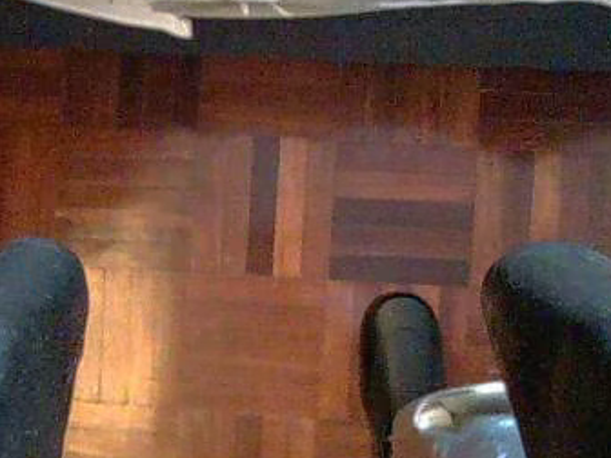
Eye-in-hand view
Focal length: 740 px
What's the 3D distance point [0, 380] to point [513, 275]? 2.6 in
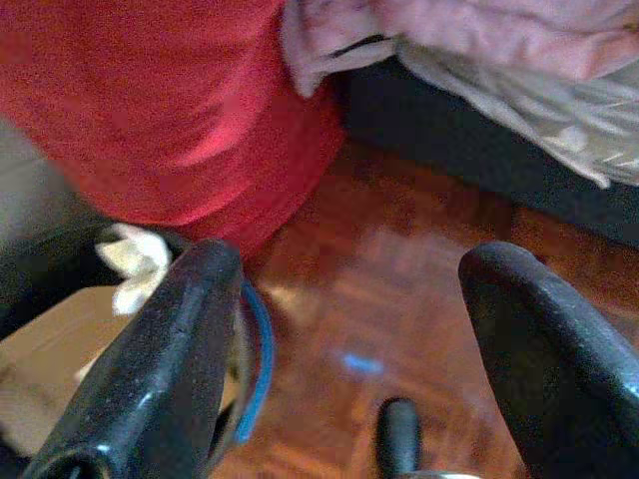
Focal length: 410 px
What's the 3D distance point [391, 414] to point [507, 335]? 24.7 in
